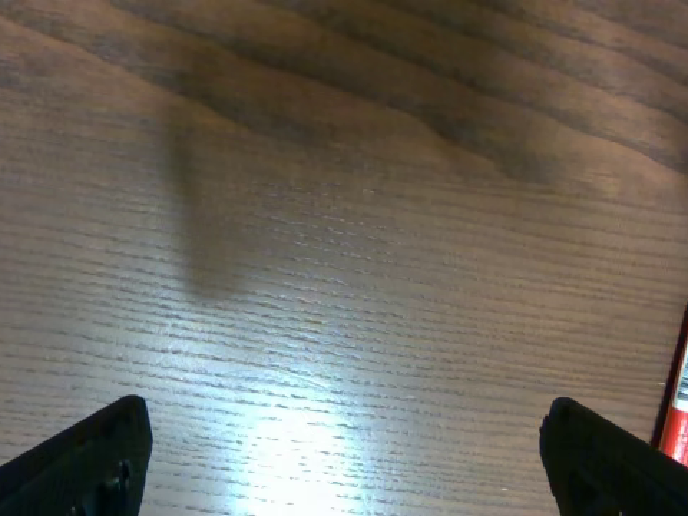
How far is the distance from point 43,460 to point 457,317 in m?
0.129

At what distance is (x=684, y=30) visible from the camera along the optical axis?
6.02 inches

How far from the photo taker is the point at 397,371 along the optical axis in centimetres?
16.7

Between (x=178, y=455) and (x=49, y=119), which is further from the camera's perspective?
(x=178, y=455)

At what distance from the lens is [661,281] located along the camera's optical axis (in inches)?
6.74

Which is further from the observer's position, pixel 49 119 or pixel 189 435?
pixel 189 435

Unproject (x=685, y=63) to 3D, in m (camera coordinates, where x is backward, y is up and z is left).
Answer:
(-0.155, 0.066, -0.115)

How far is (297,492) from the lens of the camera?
17.3 cm

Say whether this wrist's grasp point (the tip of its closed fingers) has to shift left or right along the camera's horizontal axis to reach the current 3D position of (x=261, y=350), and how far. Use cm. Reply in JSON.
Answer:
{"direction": "left", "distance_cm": 2.7}

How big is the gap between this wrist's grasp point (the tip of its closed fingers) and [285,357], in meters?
0.069

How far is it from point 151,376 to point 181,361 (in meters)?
0.011

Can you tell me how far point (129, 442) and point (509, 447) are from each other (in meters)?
0.142

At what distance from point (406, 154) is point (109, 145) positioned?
9.2cm

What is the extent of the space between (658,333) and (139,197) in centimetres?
19.2

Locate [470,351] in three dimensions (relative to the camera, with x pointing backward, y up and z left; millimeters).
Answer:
(-168, -34, -46)

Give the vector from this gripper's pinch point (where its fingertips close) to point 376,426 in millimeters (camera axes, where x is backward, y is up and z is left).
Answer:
(-75, -28, -13)

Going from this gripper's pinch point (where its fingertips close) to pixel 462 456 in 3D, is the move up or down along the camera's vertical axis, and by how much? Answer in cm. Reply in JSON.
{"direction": "down", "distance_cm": 4.2}

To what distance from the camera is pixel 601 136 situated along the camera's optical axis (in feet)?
0.516

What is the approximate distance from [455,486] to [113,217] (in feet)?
0.516

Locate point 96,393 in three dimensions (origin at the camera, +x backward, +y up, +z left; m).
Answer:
(-0.156, -0.046, 0.083)

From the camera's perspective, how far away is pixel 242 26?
138mm

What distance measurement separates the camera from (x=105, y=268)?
0.486 feet

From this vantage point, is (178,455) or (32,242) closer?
(32,242)

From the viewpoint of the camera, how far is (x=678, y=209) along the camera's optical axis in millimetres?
166

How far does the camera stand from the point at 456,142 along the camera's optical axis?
0.500ft
